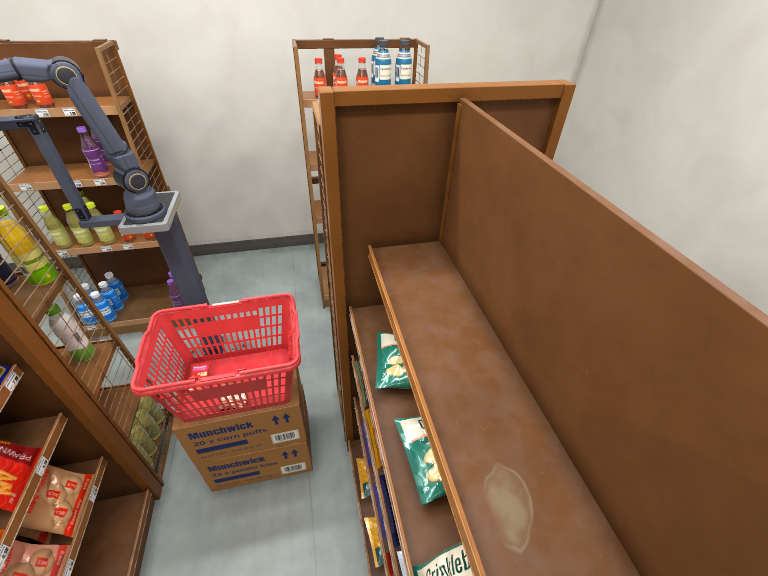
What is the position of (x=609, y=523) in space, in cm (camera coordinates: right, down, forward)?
(31.9, 33.3, 54.3)

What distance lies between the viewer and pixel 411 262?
1.003 metres

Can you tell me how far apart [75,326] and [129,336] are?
1100mm

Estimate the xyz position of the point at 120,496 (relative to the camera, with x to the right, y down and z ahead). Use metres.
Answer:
(-1.049, 0.830, 1.530)

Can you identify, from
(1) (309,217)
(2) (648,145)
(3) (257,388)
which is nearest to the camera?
(3) (257,388)

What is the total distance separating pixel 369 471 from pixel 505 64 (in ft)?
8.286

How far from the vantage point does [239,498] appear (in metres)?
1.588

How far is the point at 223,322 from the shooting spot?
1.413 m

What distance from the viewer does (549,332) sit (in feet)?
2.057

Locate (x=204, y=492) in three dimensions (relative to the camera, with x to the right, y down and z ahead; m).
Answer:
(-0.748, 0.853, 1.603)

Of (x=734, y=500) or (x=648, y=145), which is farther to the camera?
(x=648, y=145)

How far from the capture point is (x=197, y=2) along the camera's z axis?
6.435ft

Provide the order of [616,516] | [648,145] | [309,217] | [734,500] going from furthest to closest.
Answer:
[309,217]
[648,145]
[616,516]
[734,500]

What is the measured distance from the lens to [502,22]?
232.6 centimetres

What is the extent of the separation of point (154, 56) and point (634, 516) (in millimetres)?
2690

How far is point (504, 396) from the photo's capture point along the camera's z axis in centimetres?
69.8

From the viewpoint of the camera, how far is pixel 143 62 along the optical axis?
2.069 metres

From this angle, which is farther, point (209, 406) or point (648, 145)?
point (648, 145)

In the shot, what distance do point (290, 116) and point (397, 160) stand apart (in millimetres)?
1771

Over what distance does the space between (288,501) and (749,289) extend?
2244mm

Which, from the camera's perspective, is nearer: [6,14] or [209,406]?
[209,406]

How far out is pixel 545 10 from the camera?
2335mm

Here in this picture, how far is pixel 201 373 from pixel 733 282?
2383 mm
